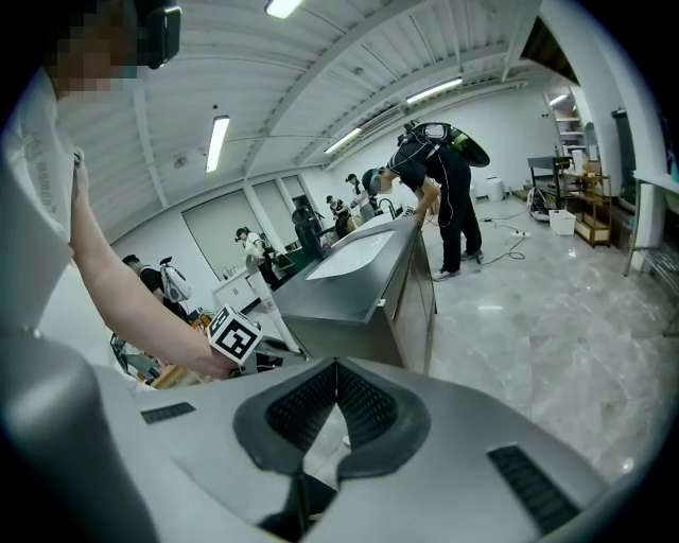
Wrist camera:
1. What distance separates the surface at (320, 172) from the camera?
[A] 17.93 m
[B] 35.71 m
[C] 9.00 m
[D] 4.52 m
D
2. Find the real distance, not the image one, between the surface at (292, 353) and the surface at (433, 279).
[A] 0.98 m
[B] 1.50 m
B
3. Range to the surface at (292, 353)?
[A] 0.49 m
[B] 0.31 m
B
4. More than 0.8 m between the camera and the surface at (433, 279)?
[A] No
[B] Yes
B
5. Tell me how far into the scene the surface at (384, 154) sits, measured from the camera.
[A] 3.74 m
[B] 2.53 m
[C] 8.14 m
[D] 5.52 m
A
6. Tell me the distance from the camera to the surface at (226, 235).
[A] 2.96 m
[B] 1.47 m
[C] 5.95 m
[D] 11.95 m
A
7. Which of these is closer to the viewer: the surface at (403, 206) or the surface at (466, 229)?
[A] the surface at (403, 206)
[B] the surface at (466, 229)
B
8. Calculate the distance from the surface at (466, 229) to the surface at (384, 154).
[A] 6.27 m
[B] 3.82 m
B
